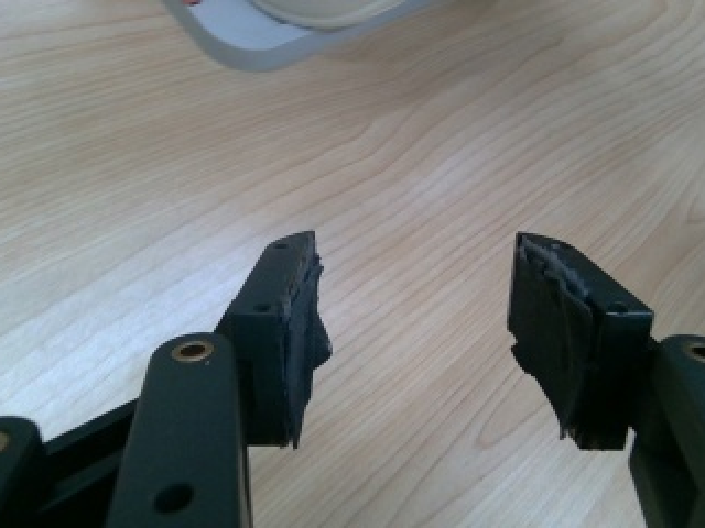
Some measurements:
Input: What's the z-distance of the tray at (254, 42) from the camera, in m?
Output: around 0.194 metres
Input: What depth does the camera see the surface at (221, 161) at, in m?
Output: around 0.182 metres
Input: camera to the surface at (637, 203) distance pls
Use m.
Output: around 0.248 metres
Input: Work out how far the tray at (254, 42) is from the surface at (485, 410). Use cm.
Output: around 17.1 centimetres
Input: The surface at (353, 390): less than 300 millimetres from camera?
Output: yes
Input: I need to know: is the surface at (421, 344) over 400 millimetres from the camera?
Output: no
